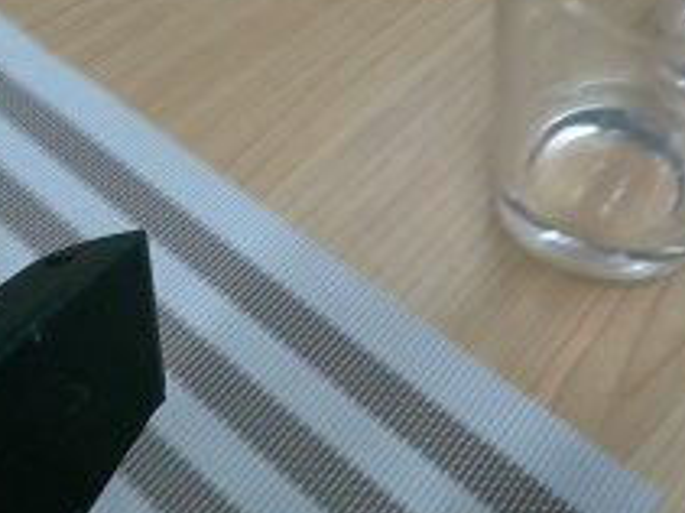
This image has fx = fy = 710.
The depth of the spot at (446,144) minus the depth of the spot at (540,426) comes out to 4.6 cm.
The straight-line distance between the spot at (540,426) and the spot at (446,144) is 8.7 cm.
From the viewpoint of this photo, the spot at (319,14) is 24.0 cm away.
